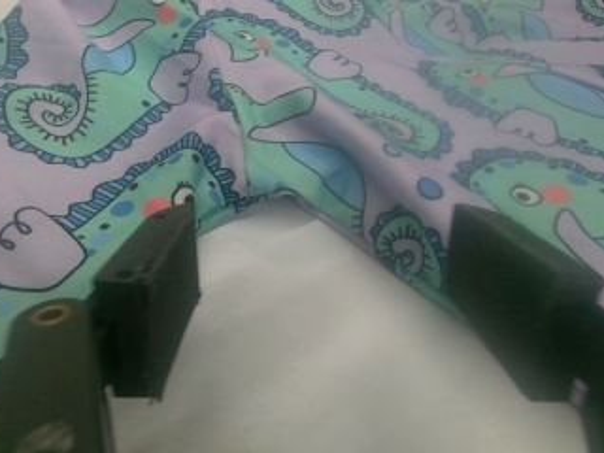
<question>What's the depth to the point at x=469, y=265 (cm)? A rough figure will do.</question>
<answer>Approximately 9 centimeters.</answer>
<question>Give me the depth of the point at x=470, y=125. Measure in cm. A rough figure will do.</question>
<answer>About 19 centimeters from the camera.</answer>
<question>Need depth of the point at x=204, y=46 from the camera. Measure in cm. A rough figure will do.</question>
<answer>I'd say 17 centimeters.</answer>
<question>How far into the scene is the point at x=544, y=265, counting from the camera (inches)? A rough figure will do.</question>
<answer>3 inches from the camera.</answer>
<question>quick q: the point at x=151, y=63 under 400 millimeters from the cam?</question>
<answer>yes</answer>
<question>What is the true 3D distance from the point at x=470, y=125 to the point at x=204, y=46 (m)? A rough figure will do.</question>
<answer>approx 0.12 meters</answer>
